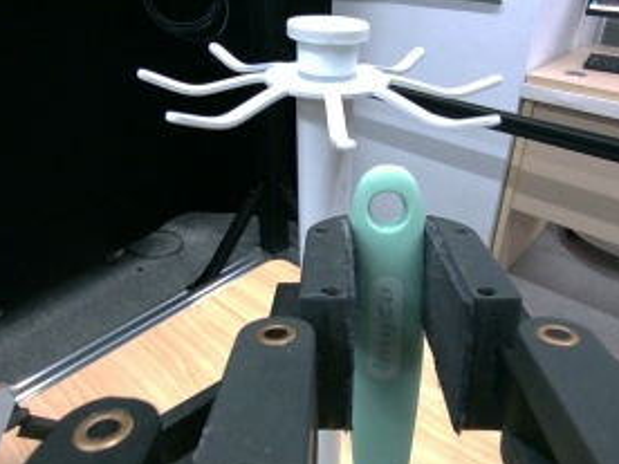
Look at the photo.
Along the camera's viewing axis, the point at 169,106 is 1.6 metres out.
Of the point at 180,202 and the point at 102,99, the lower depth value goes to the point at 102,99.
The z-distance from the camera to the point at 151,171 is 1.6 metres.
Between the point at 90,254 and the point at 602,411, the nearer to the camera turns out to be the point at 602,411.
The point at 137,115 has a depth from the camera of 1.5 metres.
The straight-line distance between the point at 151,171 and the point at 90,254 is 0.3 metres.
